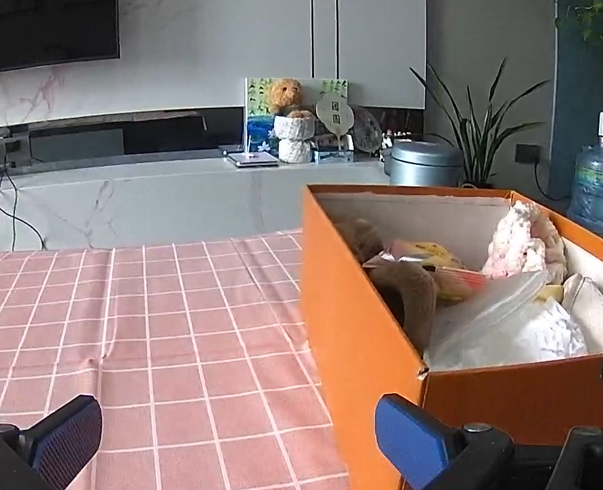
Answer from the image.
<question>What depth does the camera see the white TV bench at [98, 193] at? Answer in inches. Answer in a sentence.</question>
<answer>The camera is separated from the white TV bench at [98, 193] by 57.5 in.</answer>
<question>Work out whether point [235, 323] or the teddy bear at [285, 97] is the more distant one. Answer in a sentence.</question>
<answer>Comparing the teddy bear at [285, 97] and point [235, 323], the more distant object is the teddy bear at [285, 97].</answer>
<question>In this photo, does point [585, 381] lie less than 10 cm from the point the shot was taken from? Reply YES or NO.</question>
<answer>NO</answer>
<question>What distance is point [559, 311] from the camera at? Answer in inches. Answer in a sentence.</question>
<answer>Point [559, 311] appears at a camera distance of 11.1 in.</answer>
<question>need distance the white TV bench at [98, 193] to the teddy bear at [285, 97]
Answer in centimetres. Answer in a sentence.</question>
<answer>distance from the white TV bench at [98, 193] to the teddy bear at [285, 97] is roughly 69.2 cm</answer>
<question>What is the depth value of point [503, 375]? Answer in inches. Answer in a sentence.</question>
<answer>Along the camera's viewing axis, point [503, 375] is 7.0 in out.</answer>
